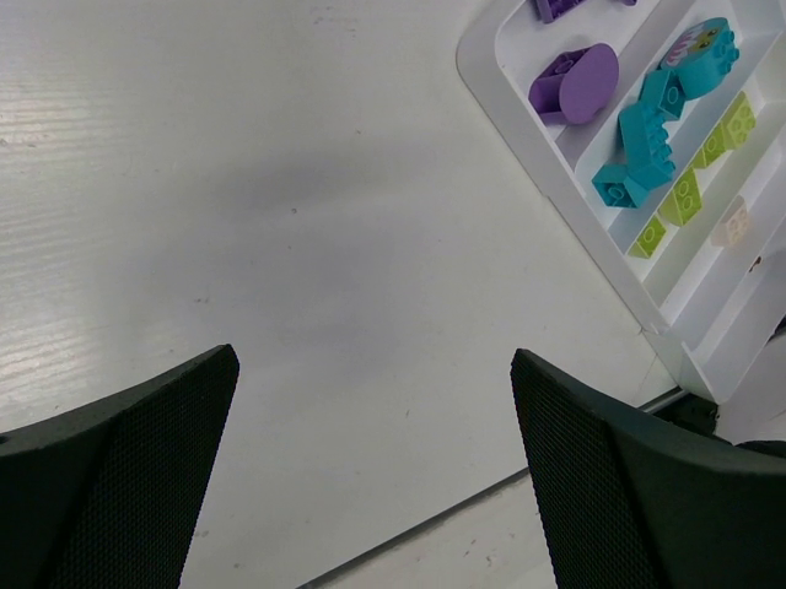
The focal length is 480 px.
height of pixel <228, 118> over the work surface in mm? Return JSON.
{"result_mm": 0}
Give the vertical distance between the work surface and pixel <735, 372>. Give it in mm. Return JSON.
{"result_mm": 33}
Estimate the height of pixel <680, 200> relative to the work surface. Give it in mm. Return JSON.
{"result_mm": 24}
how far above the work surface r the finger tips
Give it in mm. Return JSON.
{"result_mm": 167}
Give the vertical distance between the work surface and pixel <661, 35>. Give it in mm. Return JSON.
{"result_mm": 29}
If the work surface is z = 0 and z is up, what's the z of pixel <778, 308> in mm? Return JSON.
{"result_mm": 33}
